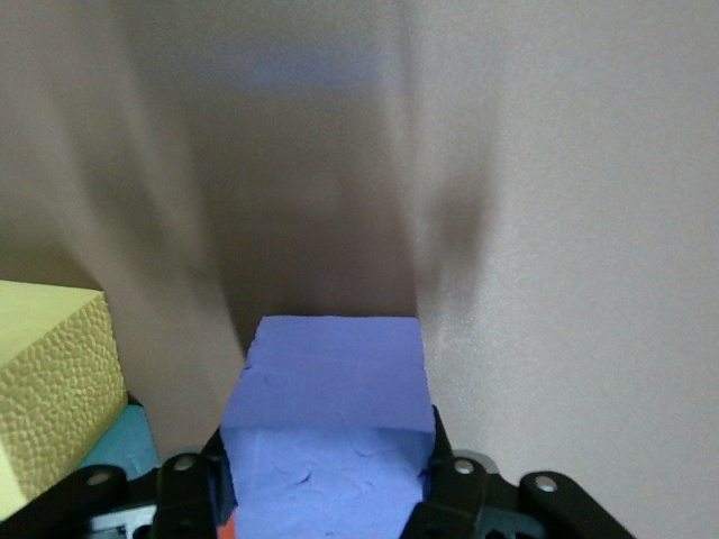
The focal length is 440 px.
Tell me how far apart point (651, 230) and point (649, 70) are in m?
0.05

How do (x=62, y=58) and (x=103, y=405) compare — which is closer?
(x=62, y=58)

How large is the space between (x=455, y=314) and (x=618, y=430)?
0.09 m

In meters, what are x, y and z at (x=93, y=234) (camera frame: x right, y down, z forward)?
(-0.102, -0.015, 0.164)

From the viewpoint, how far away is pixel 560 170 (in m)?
0.14

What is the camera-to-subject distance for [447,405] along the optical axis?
0.19 meters

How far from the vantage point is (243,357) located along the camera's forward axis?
0.18m

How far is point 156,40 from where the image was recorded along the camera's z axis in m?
0.14

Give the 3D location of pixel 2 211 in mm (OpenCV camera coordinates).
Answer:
(-136, -24, 163)

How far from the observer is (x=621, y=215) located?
0.15 meters

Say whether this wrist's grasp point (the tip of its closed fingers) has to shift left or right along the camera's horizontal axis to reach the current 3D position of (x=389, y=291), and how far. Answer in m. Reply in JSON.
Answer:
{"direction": "right", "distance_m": 0.020}

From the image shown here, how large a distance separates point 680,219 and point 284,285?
14.1 centimetres

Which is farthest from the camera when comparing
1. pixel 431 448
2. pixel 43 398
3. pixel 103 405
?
pixel 103 405

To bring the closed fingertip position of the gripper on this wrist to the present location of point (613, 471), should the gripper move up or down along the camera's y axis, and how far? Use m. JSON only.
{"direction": "down", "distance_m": 0.027}

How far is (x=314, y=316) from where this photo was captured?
0.565 ft

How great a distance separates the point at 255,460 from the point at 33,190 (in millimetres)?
129

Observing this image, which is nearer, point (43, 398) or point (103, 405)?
point (43, 398)

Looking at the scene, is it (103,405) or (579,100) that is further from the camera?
(103,405)

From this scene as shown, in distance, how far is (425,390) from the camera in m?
0.13

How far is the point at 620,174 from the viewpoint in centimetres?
14.2

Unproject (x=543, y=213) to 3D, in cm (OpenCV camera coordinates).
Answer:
(6.2, -2.1, 14.9)

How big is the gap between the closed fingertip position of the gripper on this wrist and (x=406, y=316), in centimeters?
5.4

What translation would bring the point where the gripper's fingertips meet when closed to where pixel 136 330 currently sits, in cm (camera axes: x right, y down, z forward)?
(-8.5, -3.9, 1.7)

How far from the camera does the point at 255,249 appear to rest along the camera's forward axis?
0.532 feet

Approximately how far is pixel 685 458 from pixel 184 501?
207mm

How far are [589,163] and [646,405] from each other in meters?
0.11

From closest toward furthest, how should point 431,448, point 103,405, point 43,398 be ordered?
point 431,448 < point 43,398 < point 103,405
